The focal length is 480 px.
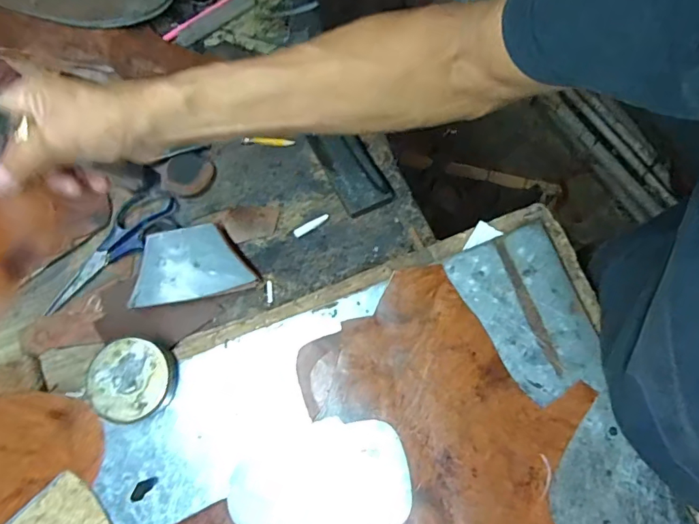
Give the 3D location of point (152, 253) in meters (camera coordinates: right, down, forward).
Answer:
(-0.204, -0.009, 0.494)

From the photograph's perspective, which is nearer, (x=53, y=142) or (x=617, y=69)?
(x=617, y=69)

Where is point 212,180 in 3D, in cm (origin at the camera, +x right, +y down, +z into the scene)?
(-15.7, -9.3, 54.8)

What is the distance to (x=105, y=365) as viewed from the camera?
0.444 meters

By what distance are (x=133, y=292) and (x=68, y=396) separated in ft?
0.389

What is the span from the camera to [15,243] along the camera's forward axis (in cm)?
34.2

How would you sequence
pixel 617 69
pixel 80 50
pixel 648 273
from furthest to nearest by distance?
pixel 80 50
pixel 648 273
pixel 617 69

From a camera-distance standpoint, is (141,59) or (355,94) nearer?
(355,94)

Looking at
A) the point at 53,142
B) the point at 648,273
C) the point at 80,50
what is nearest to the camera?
the point at 53,142

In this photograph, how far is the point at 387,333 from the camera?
18.01 inches

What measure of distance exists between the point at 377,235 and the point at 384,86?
0.670ft

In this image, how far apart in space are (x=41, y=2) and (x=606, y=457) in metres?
0.810

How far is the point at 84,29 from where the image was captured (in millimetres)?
597

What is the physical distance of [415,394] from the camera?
445 mm

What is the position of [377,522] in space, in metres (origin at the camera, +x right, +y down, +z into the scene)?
(0.025, 0.230, 0.421)

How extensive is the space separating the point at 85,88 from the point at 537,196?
4.621ft

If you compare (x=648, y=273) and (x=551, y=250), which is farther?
(x=551, y=250)

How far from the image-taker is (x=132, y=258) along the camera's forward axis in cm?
52.0

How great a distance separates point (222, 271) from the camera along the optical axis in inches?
19.44

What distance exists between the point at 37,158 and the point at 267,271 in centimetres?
24.0

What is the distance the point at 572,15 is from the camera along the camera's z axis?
232 mm

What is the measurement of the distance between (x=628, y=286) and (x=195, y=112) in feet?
1.289

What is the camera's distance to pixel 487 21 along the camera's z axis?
29.1 cm
